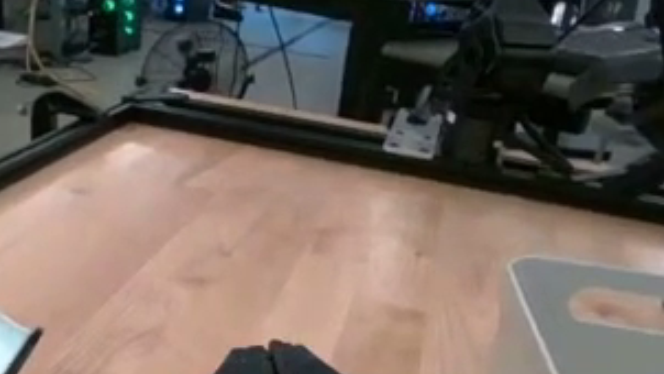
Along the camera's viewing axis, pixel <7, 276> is 44 cm out.
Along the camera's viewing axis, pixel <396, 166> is 78 cm out.
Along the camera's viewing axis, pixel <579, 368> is 41 cm out.
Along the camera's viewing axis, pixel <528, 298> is 40 cm out.
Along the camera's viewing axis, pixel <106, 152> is 70 cm out.
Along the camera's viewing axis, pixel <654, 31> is 55 cm out.
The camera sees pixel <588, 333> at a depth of 40 cm.
